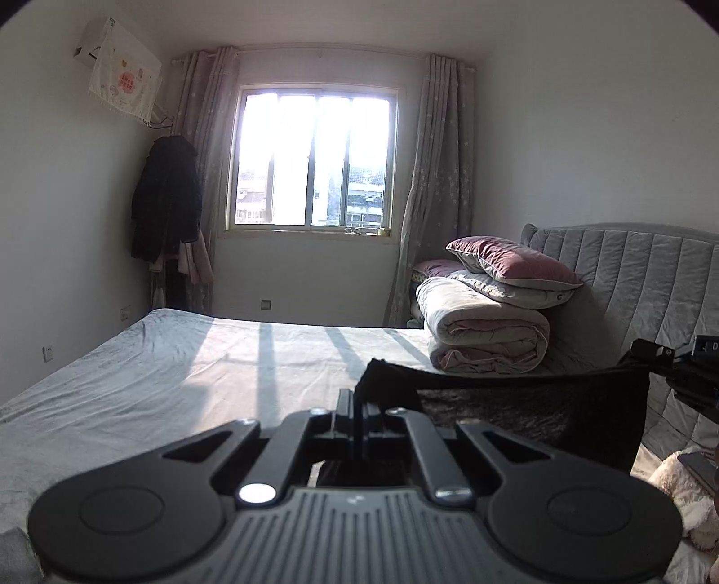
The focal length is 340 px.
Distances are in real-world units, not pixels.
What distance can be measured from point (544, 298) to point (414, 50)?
240.8 centimetres

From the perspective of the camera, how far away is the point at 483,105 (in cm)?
225.2

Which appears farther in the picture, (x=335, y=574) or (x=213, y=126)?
(x=213, y=126)

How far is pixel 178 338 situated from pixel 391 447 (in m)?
1.531

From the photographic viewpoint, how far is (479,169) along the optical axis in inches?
96.45

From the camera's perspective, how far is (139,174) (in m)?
2.074

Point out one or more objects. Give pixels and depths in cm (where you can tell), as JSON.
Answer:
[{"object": "headboard", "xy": [629, 279], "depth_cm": 91.7}, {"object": "rolled quilt", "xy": [488, 335], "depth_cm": 124.7}, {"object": "bed", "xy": [189, 373], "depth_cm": 107.3}, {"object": "black garment", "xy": [530, 407]}]

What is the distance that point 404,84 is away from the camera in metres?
2.381

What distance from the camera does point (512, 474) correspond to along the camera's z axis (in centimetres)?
6.4

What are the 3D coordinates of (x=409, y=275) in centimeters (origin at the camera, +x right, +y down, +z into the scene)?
(42.7, -31.8, 259.7)

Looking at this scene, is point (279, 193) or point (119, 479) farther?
point (279, 193)

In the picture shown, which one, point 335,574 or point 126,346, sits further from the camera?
point 126,346

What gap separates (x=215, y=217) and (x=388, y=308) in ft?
5.380

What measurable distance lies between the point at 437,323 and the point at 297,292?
5.635 ft

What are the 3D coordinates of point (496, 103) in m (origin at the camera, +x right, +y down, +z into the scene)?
(1.095, -1.647, 2.044)

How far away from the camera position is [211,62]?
7.008ft

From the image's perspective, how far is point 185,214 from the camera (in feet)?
7.256

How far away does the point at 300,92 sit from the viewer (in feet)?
8.097
